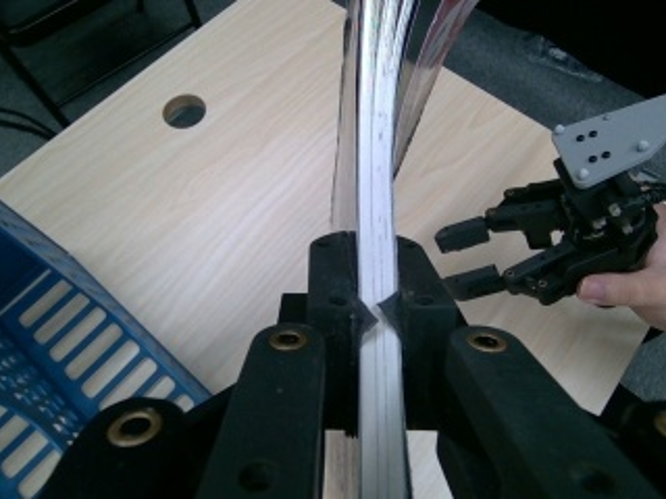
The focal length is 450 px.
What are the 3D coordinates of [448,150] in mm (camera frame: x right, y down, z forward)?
(126, -108, 496)

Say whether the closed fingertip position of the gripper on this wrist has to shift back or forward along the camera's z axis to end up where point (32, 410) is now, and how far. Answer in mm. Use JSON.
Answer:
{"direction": "forward", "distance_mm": 191}

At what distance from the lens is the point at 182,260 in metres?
0.439

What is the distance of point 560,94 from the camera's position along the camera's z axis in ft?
4.237

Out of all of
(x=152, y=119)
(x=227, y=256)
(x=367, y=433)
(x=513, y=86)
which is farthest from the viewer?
(x=513, y=86)

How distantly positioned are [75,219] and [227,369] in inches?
8.88

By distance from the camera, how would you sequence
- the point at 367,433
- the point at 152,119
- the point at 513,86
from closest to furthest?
the point at 367,433, the point at 152,119, the point at 513,86

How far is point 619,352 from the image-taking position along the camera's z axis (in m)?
0.412

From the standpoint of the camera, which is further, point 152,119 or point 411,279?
point 152,119

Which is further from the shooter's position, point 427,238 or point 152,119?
point 152,119

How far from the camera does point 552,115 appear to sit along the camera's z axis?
1264 mm

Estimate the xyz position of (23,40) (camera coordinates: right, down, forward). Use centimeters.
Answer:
(-62.4, -42.2, 89.2)

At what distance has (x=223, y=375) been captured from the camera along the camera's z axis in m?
0.397

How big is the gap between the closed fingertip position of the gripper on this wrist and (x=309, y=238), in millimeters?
339

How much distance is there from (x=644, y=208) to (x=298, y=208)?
0.967 feet

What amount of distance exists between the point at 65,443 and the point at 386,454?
32.3 centimetres

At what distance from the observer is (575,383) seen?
400mm

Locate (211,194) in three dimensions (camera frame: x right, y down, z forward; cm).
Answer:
(-12.7, -5.8, 46.9)

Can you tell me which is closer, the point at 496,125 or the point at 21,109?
the point at 496,125

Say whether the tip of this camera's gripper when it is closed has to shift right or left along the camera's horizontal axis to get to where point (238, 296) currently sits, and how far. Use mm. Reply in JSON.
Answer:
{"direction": "left", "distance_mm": 97}

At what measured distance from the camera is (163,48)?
4.528 ft

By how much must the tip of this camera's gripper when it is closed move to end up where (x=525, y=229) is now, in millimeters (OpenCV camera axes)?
(142, -23, 240)

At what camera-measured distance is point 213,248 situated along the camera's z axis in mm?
444

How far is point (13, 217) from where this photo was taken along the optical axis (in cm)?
30.8

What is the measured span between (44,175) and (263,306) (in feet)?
0.930

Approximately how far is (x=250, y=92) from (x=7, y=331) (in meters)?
0.348

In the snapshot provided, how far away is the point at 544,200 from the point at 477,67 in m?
1.135
